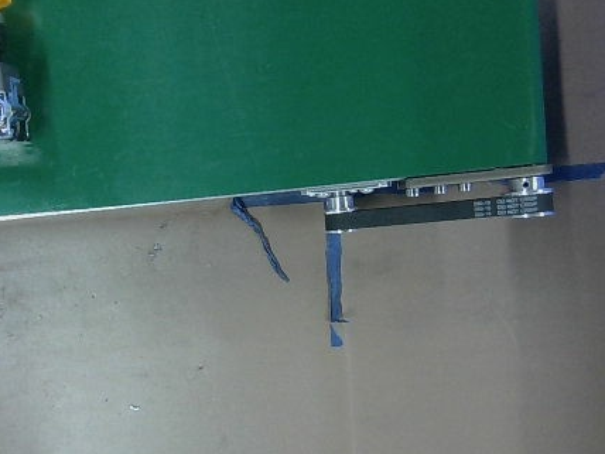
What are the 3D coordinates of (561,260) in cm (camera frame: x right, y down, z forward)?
(16.7, 2.2, 44.1)

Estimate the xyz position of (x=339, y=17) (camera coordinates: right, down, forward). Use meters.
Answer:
(0.019, -0.111, 0.361)

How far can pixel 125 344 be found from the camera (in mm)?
430

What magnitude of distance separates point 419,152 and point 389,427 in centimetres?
19.1

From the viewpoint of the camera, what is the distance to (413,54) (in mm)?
363

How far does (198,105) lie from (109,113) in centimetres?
4.9

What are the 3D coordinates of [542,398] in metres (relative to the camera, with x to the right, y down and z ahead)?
(0.158, 0.114, 0.444)

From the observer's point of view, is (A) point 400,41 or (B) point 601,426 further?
(B) point 601,426

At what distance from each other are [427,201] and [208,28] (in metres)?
0.153

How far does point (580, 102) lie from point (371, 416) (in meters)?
0.243

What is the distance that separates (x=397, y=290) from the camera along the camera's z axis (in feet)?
1.434

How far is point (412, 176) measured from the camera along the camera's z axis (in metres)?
0.361

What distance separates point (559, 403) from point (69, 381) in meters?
0.327

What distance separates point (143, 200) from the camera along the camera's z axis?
1.167ft

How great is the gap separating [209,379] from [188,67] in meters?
0.204

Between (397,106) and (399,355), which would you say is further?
(399,355)

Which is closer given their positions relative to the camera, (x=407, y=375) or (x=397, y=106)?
(x=397, y=106)

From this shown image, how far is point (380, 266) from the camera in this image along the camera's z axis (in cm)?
43.6

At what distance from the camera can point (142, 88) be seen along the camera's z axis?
0.357m

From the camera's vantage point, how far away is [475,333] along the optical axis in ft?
1.445

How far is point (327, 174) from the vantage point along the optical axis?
1.180ft
